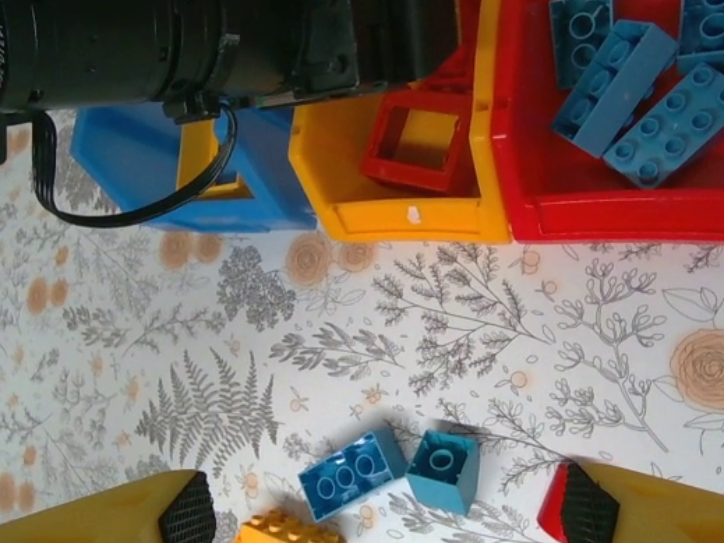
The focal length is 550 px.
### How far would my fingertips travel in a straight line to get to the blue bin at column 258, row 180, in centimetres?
26 centimetres.

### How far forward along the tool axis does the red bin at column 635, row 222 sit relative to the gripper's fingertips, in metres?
0.17 metres.

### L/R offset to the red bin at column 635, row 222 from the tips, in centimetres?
Right 12 centimetres.

